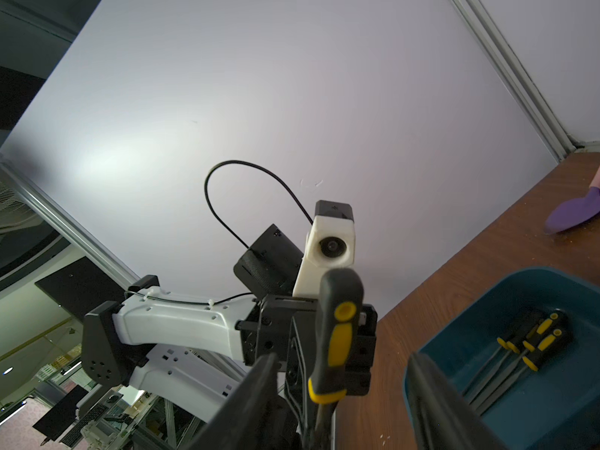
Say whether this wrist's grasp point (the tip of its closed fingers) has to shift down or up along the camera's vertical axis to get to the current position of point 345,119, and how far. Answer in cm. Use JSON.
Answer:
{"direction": "up", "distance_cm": 28.4}

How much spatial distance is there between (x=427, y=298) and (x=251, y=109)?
0.583 m

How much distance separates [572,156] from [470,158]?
0.198m

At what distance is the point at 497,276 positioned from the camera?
16.77 inches

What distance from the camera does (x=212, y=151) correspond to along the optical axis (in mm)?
649

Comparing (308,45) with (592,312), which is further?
(308,45)

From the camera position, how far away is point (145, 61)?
62.5 centimetres

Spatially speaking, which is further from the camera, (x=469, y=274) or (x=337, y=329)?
(x=469, y=274)

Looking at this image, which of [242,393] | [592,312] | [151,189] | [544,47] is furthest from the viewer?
[151,189]

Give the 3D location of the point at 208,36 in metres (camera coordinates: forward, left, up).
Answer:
(0.595, 0.201, 0.393)

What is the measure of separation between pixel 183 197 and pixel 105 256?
0.266 metres

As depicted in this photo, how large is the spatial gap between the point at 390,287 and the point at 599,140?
0.536 metres

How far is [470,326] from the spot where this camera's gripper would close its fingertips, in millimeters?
333

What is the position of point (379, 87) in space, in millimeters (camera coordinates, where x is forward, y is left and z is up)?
(566, -186, 296)

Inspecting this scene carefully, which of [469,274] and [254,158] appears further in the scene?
[254,158]

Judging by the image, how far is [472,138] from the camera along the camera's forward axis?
1.818 ft

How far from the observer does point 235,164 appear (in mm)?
649

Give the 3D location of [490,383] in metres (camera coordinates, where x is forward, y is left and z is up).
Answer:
(0.306, -0.254, -0.197)

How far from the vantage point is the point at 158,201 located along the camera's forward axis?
0.697 metres

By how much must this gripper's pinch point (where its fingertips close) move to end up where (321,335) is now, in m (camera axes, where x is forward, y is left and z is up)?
(0.004, 0.007, 0.012)

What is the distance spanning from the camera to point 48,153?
71.2 centimetres

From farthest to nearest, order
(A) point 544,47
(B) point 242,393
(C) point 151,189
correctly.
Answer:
(C) point 151,189
(A) point 544,47
(B) point 242,393

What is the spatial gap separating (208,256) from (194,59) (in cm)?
44.3

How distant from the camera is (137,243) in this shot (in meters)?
0.736

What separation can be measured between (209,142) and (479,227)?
27.38 inches

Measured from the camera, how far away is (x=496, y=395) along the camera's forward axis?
0.290 meters

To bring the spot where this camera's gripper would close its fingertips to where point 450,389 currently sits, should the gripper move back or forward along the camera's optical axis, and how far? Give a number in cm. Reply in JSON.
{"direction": "back", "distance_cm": 2.5}
